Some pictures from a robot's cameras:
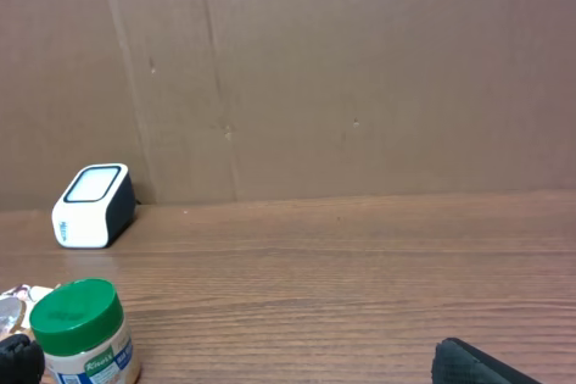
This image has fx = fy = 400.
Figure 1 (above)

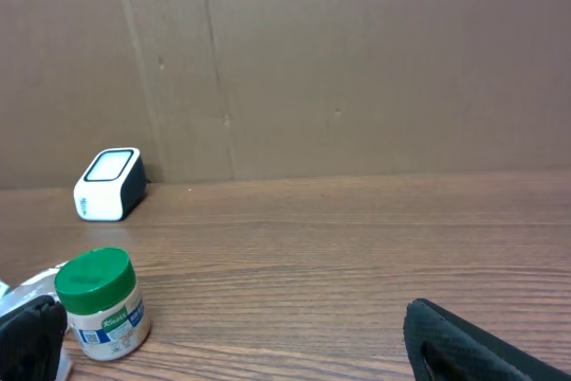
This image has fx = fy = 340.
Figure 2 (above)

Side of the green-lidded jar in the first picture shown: left.
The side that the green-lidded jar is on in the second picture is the left.
